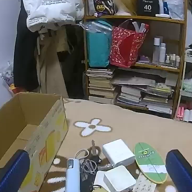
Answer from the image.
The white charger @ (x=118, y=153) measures 53 mm across.
